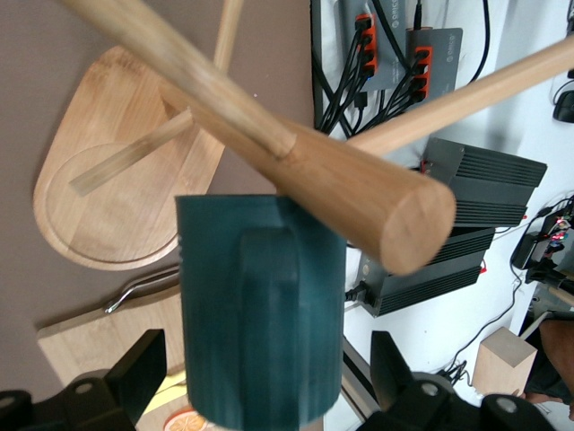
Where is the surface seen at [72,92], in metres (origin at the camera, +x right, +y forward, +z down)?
(-0.174, 0.276, -0.101)

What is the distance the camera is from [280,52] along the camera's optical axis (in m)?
0.344

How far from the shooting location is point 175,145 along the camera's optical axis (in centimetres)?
32.3

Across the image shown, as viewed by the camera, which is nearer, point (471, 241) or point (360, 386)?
point (360, 386)

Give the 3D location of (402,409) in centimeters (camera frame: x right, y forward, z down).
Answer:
(3.1, 9.4, 5.2)

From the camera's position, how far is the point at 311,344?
12.6 cm

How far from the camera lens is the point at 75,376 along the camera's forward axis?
0.366m

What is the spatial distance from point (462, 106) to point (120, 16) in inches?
3.86

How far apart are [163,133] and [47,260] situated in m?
0.211

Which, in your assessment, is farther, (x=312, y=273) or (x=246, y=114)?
(x=312, y=273)

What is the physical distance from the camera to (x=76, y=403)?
9.7 centimetres

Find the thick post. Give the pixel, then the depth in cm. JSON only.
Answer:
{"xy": [359, 180], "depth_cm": 8.5}

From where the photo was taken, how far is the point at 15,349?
34.0 cm

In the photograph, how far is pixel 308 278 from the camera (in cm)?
12.1

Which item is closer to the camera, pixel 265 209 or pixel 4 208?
pixel 265 209

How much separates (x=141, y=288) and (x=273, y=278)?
313 mm

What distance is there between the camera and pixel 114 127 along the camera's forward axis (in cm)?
29.2

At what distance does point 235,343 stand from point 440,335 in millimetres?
801
